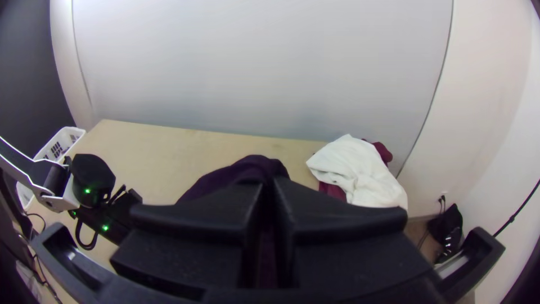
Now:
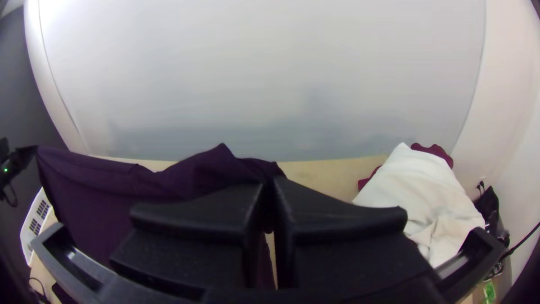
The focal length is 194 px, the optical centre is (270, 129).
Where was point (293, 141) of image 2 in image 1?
[274, 126]
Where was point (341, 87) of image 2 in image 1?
[312, 92]
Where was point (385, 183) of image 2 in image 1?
[327, 152]
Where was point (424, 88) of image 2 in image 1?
[379, 101]
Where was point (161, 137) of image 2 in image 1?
[172, 111]
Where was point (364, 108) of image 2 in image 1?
[328, 109]
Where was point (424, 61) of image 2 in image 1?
[381, 80]
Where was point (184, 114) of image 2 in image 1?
[196, 95]
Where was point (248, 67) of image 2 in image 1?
[251, 68]
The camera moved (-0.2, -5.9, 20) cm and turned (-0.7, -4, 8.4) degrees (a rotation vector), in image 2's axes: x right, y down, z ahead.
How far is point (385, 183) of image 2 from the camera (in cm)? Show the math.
Same point in image 1: (327, 152)
Lens distortion: too large to triangulate
Estimated depth ≈ 26.6 cm
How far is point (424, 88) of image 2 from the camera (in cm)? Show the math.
Same point in image 1: (379, 101)
Lens distortion: too large to triangulate
Estimated depth ≈ 40.2 cm
